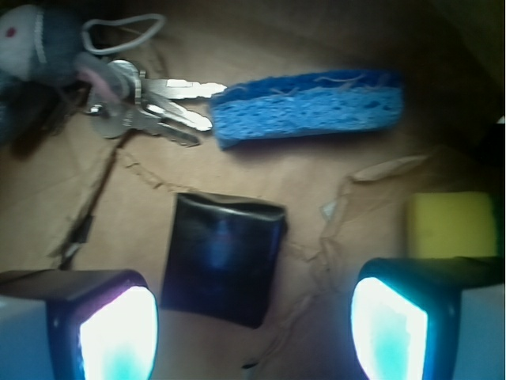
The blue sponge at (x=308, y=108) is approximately two centimetres in width.
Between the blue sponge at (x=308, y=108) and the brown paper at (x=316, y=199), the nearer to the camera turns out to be the blue sponge.
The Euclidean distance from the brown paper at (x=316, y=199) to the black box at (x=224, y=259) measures five centimetres.
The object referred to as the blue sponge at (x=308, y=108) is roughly seven centimetres long.
